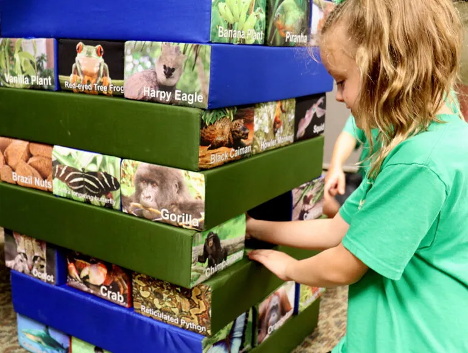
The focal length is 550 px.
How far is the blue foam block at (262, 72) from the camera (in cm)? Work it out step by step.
Edge pixels: (209, 80), (333, 80)
Physical span ≈ 21.6 cm
Span in pixels = 333 - 209 = 124 px
Depth = focal length × physical span / span in pixels = 550 × 21.6 / 124 = 95.8 cm
